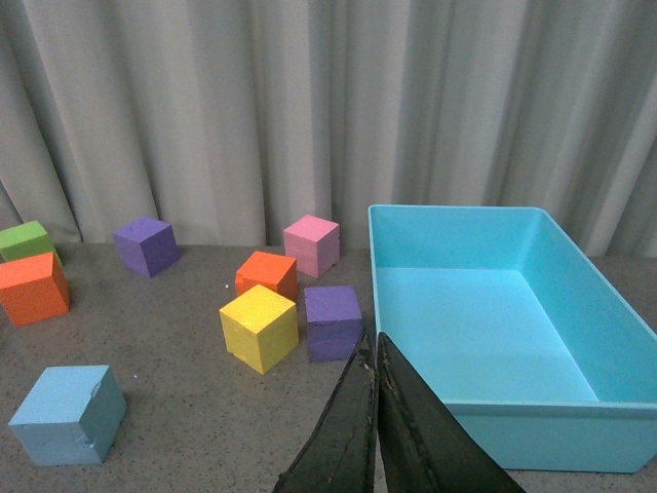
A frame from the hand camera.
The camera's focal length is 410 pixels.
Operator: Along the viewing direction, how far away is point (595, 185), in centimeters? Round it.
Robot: By my estimate, point (595, 185) is 64 centimetres from the camera.
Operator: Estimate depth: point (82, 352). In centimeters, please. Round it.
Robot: The z-distance from the camera to point (82, 352) is 47 centimetres.
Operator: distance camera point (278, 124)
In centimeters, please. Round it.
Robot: The depth at point (278, 124) is 60 centimetres.
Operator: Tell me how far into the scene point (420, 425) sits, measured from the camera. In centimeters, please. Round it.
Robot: From the lens, point (420, 425) is about 7 centimetres away.
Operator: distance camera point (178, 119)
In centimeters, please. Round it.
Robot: The distance between the lens and point (178, 119) is 58 centimetres.
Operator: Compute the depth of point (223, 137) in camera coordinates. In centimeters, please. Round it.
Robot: Point (223, 137) has a depth from the camera of 58 centimetres.
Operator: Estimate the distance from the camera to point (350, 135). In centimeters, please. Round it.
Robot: Relative to the camera, point (350, 135) sits at a depth of 62 centimetres.
